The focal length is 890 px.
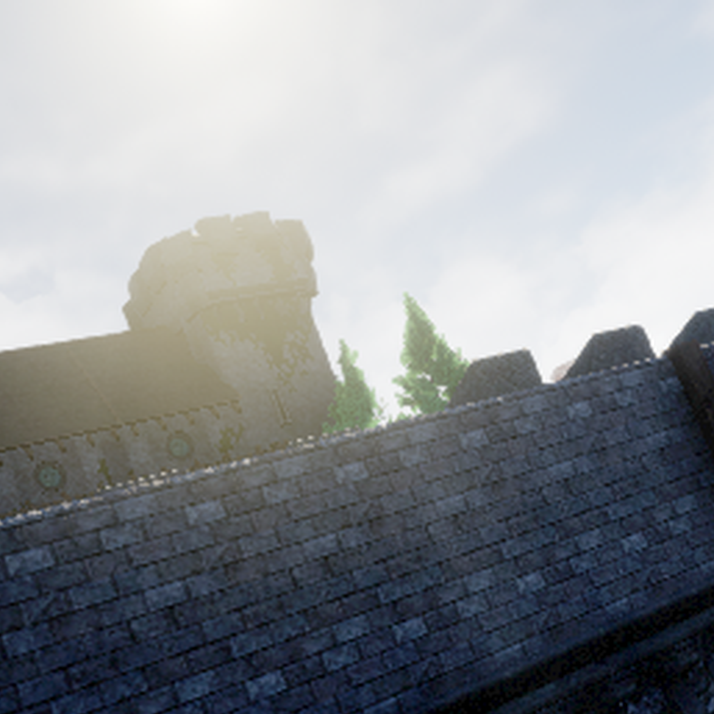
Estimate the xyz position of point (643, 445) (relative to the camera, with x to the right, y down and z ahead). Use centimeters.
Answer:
(306, 105, 1015)

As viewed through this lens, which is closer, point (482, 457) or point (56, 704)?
point (56, 704)

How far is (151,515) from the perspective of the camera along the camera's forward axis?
6903mm

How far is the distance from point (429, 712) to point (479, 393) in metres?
8.55

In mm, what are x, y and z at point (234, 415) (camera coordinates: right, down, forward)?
(-5712, 2821, 40691)

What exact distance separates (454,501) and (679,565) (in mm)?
2861

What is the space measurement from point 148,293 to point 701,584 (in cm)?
3851

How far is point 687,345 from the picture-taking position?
10.9 meters

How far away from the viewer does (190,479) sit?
7.22m

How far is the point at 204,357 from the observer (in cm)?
4250

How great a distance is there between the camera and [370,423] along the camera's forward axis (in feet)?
120

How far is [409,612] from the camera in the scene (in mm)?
7757

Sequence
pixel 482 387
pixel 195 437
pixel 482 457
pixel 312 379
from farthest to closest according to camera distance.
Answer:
pixel 312 379, pixel 195 437, pixel 482 387, pixel 482 457

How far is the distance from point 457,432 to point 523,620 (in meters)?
1.92

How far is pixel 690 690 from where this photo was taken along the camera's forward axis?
31.4ft

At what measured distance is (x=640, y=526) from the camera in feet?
31.6

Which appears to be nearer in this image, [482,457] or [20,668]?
[20,668]

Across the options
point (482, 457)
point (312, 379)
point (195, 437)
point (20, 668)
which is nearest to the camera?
point (20, 668)

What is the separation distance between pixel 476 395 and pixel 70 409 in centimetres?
2586

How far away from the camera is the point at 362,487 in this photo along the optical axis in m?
8.06

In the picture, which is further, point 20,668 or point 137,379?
point 137,379

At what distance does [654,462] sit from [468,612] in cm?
321

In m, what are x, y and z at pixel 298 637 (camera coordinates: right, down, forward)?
(-0.48, 2.34, 7.10)
